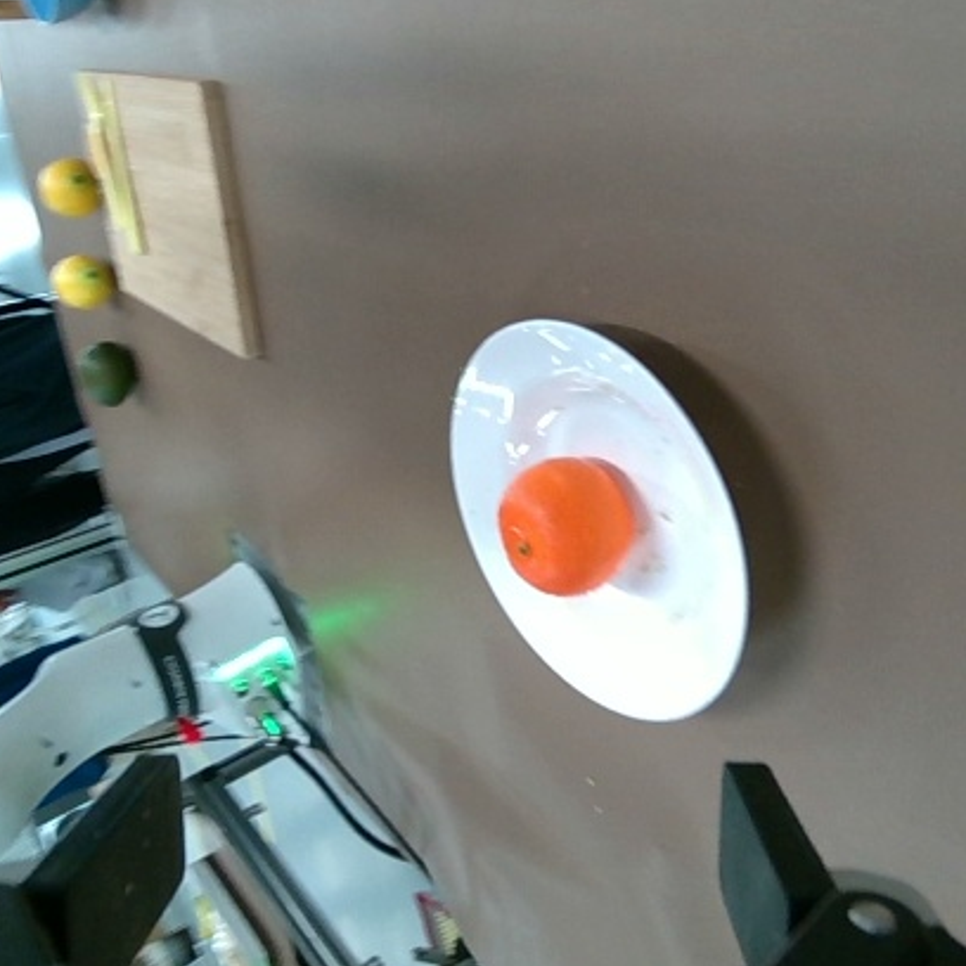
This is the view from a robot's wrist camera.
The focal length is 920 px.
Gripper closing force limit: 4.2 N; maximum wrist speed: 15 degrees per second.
1. What left-right shift would put the TCP in line with the plate at (668, 649), in metres? Roughly is fine. Digits only. Count right as positive.
+0.09
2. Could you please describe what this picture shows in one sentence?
A gripper's view of a brown tabletop with an orange fruit on a white dish, a wooden board and other fruit further back, and part of a white robot arm with a green light.
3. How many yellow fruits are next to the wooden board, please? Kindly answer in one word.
Two
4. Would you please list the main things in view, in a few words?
Fruit, white dish, wooden board, robot arm, black gripper fingers
5. How far does the hand have to reach forward to get level with the plate at (668, 649), in metres? Roughly is fine. Digits only.
0.31
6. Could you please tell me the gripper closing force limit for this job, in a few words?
4.2 N
